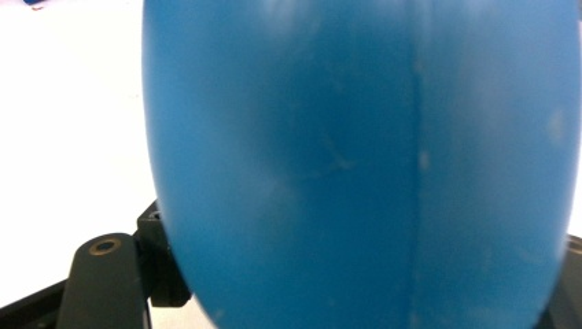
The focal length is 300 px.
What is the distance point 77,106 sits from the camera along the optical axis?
236 millimetres

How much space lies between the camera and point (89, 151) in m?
0.214

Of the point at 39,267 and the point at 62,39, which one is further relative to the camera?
the point at 62,39

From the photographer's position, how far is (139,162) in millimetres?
209

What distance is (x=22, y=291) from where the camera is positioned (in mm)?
164

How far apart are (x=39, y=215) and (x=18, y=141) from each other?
0.071 meters

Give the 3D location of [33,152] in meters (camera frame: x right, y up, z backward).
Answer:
(-0.185, 0.009, -0.213)

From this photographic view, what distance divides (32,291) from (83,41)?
226mm

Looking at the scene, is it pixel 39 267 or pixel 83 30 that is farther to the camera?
pixel 83 30

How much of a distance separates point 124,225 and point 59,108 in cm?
12.6

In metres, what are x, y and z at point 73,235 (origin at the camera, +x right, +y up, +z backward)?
(-0.133, -0.043, -0.181)

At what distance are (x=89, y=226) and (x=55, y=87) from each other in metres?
0.142

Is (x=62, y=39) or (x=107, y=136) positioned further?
(x=62, y=39)

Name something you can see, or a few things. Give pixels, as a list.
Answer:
- blue bottle [357, 165]

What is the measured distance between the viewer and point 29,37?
283mm

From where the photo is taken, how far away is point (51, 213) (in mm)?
189

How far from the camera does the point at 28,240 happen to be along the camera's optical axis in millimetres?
179

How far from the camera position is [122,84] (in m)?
0.249
